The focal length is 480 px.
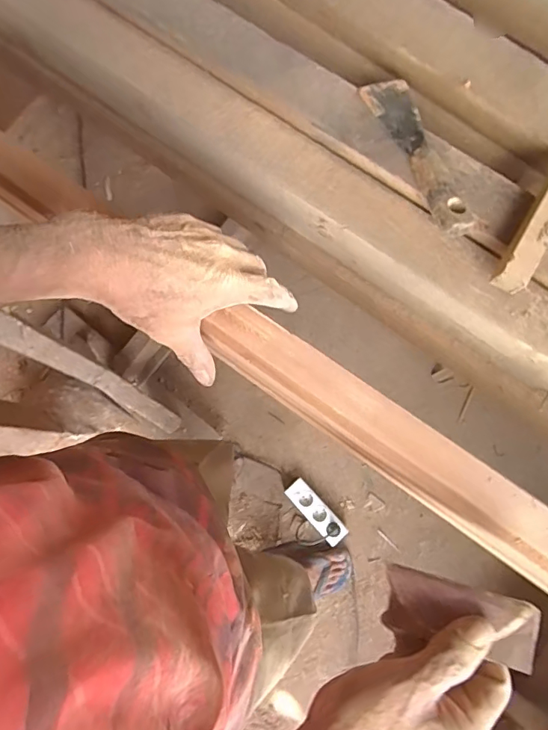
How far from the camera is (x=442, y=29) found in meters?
0.42

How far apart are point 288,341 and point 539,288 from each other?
8.68 inches

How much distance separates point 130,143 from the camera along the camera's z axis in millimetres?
562

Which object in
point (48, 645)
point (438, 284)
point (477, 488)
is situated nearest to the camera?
point (48, 645)

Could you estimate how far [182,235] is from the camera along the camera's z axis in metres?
0.35

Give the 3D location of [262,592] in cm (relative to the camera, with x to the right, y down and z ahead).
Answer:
(-1.6, 31.1, 65.0)

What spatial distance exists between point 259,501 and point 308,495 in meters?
0.14

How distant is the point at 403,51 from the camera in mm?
426

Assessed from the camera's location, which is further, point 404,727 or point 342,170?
point 342,170

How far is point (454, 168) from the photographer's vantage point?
1.352 feet

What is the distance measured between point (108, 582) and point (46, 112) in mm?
598

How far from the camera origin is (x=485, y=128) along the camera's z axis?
44.1cm

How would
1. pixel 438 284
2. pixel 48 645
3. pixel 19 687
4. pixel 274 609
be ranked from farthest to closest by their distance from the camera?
pixel 274 609 > pixel 438 284 > pixel 48 645 > pixel 19 687

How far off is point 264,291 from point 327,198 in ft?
0.40

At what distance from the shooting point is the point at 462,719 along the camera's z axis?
0.28 meters

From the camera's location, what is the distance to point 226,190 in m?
0.51

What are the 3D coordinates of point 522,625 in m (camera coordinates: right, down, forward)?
(0.161, 0.169, 0.302)

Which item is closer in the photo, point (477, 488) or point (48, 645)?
point (48, 645)

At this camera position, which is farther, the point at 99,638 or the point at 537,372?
the point at 537,372

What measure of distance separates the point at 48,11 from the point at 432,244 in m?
0.46

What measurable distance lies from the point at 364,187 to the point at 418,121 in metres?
0.07

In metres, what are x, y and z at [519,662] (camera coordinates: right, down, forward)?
(0.155, 0.187, 0.293)

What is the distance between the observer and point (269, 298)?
1.251 feet
